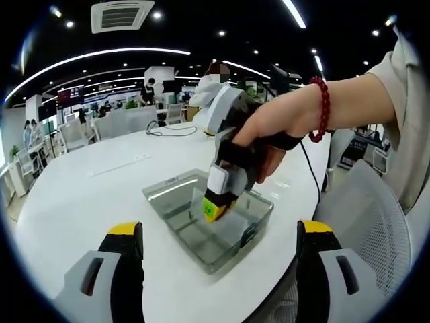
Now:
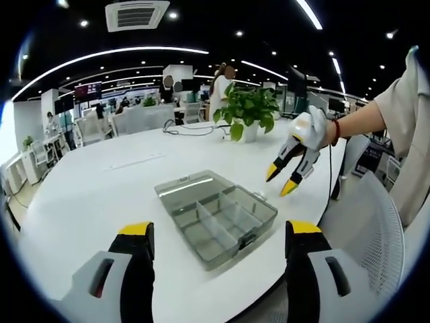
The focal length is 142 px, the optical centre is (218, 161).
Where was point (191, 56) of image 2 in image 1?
[172, 57]
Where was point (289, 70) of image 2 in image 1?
[272, 69]
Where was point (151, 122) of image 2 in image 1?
[134, 125]
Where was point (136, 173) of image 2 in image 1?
[122, 176]
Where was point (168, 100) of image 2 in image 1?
[150, 102]
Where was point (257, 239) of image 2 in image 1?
[256, 236]
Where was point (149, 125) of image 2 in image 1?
[132, 128]
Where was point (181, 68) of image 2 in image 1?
[162, 70]
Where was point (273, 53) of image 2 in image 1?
[255, 52]
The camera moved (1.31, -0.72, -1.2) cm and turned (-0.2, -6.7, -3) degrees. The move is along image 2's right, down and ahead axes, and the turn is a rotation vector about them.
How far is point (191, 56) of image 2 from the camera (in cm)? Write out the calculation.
Match in image 1: (172, 57)
Lens distortion: too large to triangulate
Depth by eye ≈ 429.0 cm
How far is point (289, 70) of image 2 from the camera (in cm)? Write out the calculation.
Match in image 1: (272, 69)
Lens distortion: too large to triangulate
Depth by eye ≈ 157.7 cm
